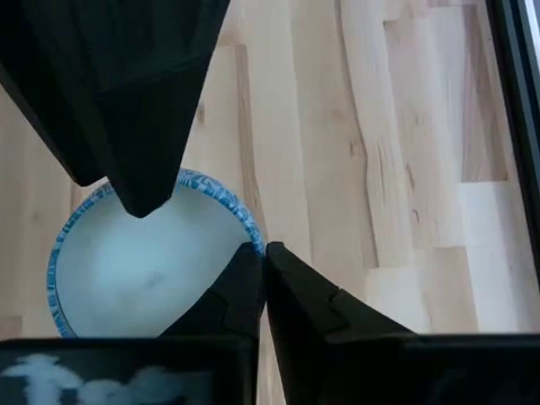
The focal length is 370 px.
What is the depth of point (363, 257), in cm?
31.7
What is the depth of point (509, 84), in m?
0.326
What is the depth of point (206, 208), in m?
0.106
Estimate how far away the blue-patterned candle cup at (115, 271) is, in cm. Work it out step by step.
Physical span ≈ 5.8 cm
Edge pixels: (54, 320), (224, 186)
Apparent span = sqrt((224 - 54)^2 + (320 - 186)^2) = 216 px
Depth = focal length * physical span / apparent span = 370 * 5.8 / 216 = 9.9 cm
